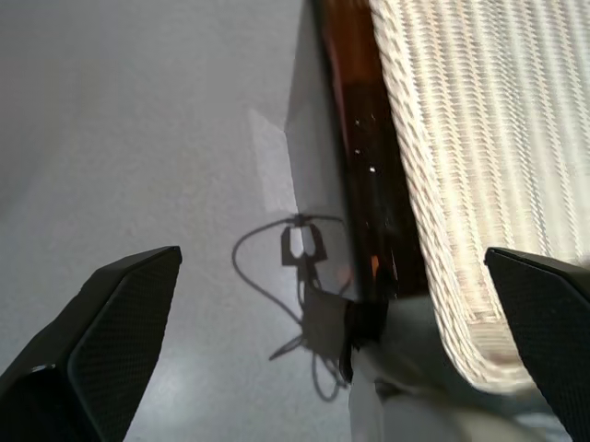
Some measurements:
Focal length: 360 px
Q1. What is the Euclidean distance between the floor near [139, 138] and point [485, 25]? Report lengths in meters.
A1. Approximately 0.582 m.

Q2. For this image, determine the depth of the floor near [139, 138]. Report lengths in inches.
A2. Approximately 26.3 in.

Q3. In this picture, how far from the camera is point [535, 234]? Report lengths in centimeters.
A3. Approximately 26.5 cm.

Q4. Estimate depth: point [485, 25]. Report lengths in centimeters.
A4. Approximately 27.6 cm.

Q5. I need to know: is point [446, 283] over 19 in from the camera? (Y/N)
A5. N.

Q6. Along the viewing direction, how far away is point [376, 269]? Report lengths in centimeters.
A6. Approximately 27.6 cm.

